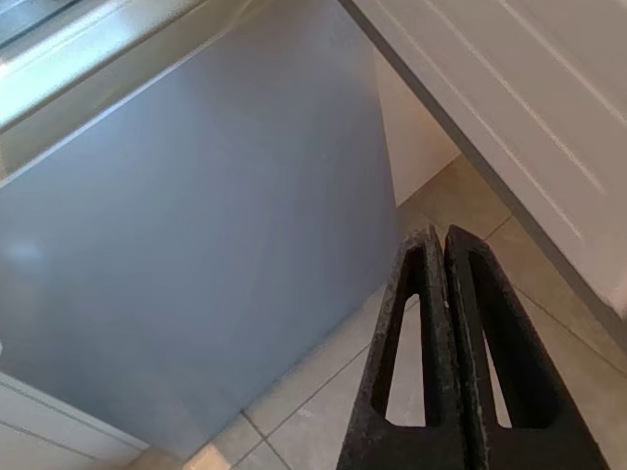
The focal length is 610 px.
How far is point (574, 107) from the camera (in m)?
0.32
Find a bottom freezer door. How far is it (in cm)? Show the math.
Location: (148, 234)
Opposite edges: (14, 377), (377, 88)
Apparent size = sqrt((377 - 14)**2 + (377 - 88)**2) = 464 px
Actual size ~ 61.4 cm
Distance = focal length * actual size / apparent size = 610 * 61.4 / 464 = 80.7 cm
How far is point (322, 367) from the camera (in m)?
1.29
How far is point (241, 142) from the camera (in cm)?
76.4
